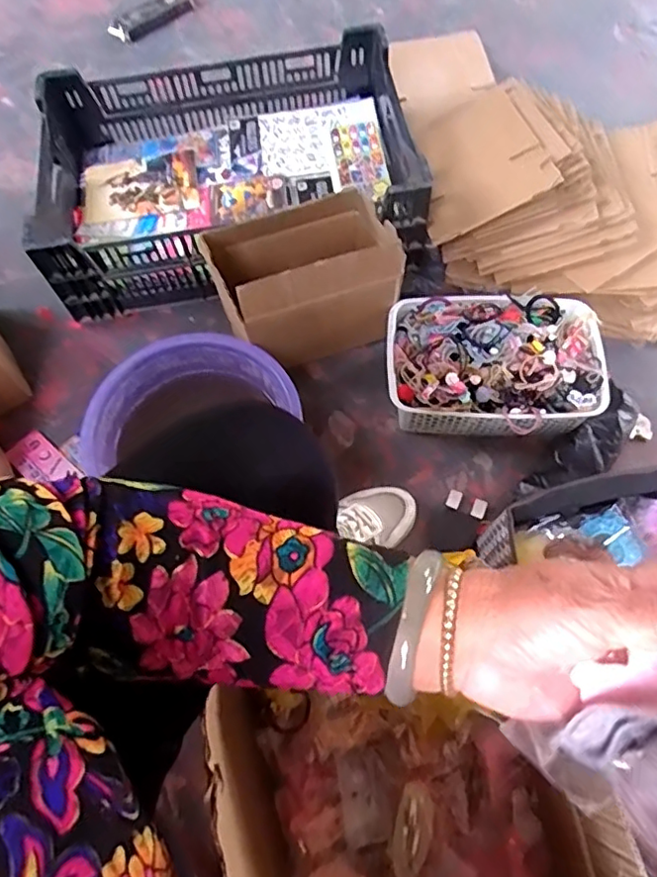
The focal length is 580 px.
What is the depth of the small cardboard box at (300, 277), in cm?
84.4
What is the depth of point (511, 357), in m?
0.772
